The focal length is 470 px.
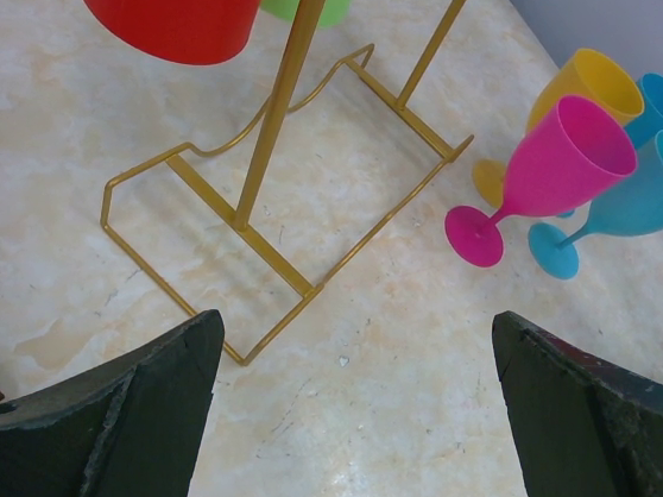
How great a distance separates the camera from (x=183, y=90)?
44.2 centimetres

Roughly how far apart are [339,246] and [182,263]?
5.36 inches

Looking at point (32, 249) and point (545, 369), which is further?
point (32, 249)

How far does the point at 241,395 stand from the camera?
0.329 meters

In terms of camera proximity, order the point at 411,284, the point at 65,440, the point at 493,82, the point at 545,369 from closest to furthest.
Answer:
the point at 65,440 < the point at 545,369 < the point at 411,284 < the point at 493,82

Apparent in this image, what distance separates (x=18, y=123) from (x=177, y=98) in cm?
12.7

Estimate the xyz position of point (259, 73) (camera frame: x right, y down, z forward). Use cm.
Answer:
(-7.4, -18.2, 49.1)

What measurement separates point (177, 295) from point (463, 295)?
0.263 m

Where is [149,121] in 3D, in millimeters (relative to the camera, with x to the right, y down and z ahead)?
(-157, -109, 412)

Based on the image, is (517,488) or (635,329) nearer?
(517,488)

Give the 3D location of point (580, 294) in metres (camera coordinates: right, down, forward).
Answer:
(0.284, 0.052, 0.511)

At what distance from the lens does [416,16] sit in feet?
2.181

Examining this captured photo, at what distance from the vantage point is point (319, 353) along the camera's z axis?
14.34 inches

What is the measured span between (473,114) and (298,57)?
0.439 meters

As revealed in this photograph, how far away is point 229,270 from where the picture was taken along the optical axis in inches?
14.65

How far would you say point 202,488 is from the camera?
0.960 ft

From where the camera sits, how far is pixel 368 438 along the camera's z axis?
0.346 meters

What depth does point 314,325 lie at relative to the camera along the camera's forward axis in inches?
14.75

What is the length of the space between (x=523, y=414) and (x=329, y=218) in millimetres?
327

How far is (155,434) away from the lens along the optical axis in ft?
0.335

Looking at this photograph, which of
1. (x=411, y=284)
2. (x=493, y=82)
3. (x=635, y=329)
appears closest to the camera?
(x=411, y=284)

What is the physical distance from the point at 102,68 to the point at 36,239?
17.7 cm

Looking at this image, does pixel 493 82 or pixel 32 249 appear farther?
pixel 493 82
